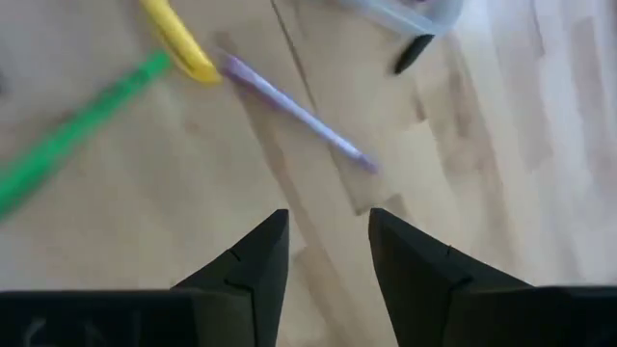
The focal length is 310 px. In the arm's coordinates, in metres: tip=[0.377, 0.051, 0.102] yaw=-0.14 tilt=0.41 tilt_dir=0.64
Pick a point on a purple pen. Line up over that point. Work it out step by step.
Purple pen: pixel (236, 68)
Going straight down, the gripper lands at: (274, 188)
Gap right in the image ≈ -0.025 m
Gap up in the image ≈ 0.078 m
Image right, in the arm's axes = (cos(yaw), sin(yaw)) = (cos(-0.14), sin(-0.14)) = (0.990, -0.140)
Image up, in the arm's axes = (-sin(yaw), cos(yaw)) = (0.140, 0.990)
Move = gap right × image right + gap up × image up = -0.025 × (0.990, -0.140) + 0.078 × (0.140, 0.990) = (-0.014, 0.081) m
Target = tip + move = (0.377, 0.051) + (-0.014, 0.081) = (0.363, 0.132) m
Length of the move = √((-0.014)² + 0.081²) = 0.082 m
Already lined up (within 0.02 m)? 0.082 ≥ 0.02, so no
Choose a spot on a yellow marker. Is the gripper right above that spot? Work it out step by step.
Yellow marker: pixel (191, 59)
Going straight down, the gripper lands at: (274, 188)
Gap right in the image ≈ -0.053 m
Gap up in the image ≈ 0.079 m
Image right, in the arm's axes = (cos(yaw), sin(yaw)) = (cos(-0.14), sin(-0.14)) = (0.990, -0.140)
Image up, in the arm's axes = (-sin(yaw), cos(yaw)) = (0.140, 0.990)
Move = gap right × image right + gap up × image up = -0.053 × (0.990, -0.140) + 0.079 × (0.140, 0.990) = (-0.041, 0.086) m
Target = tip + move = (0.377, 0.051) + (-0.041, 0.086) = (0.336, 0.137) m
Length of the move = √((-0.041)² + 0.086²) = 0.095 m
Lined up (within 0.02 m)? 0.095 ≥ 0.02, so no
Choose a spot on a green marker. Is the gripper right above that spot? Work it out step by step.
Green marker: pixel (26, 172)
Going straight down, the gripper lands at: (274, 188)
Gap right in the image ≈ -0.134 m
Gap up in the image ≈ 0.014 m
Image right, in the arm's axes = (cos(yaw), sin(yaw)) = (cos(-0.14), sin(-0.14)) = (0.990, -0.140)
Image up, in the arm's axes = (-sin(yaw), cos(yaw)) = (0.140, 0.990)
Move = gap right × image right + gap up × image up = -0.134 × (0.990, -0.140) + 0.014 × (0.140, 0.990) = (-0.131, 0.033) m
Target = tip + move = (0.377, 0.051) + (-0.131, 0.033) = (0.246, 0.084) m
Length of the move = √((-0.131)² + 0.033²) = 0.135 m
Lined up (within 0.02 m)? 0.135 ≥ 0.02, so no
